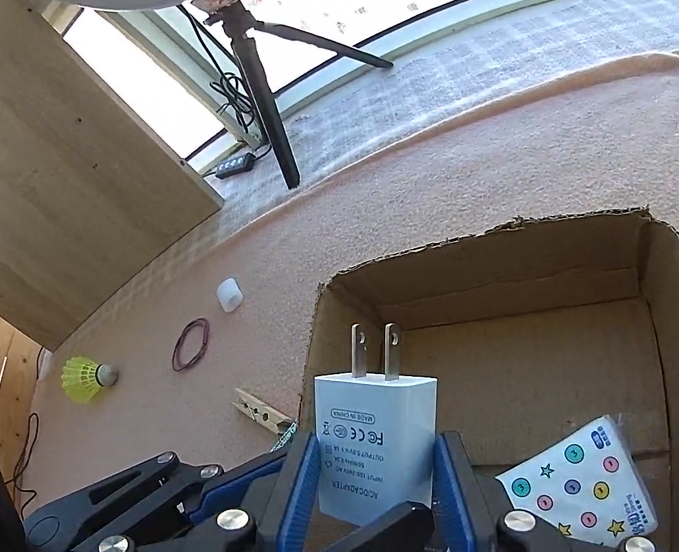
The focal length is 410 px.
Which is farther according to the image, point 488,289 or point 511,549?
point 488,289

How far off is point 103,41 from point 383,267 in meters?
0.48

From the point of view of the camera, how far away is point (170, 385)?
0.36 metres

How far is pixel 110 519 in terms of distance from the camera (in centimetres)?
10.9

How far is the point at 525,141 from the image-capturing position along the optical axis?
0.868 ft

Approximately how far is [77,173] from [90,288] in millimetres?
216

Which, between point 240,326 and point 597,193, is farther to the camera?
point 240,326

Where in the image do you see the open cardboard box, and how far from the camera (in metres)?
(505, 249), 0.169 metres

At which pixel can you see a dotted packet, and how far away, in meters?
[584,488], 0.118 meters

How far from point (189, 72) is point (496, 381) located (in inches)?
17.65

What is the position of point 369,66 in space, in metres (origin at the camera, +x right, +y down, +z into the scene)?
(0.031, -0.257, 0.449)

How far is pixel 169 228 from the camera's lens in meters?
0.49

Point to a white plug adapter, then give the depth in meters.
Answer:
(377, 442), 0.108 meters

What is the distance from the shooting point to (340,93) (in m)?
0.46

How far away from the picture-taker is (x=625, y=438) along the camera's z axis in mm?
137

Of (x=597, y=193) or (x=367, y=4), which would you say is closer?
(x=597, y=193)

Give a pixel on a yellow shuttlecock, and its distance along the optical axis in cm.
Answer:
(87,375), 42.6 cm

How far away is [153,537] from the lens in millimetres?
106

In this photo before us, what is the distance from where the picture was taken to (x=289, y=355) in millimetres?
287

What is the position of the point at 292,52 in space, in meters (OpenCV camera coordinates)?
(-0.065, -0.293, 0.471)

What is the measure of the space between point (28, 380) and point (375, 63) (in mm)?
885
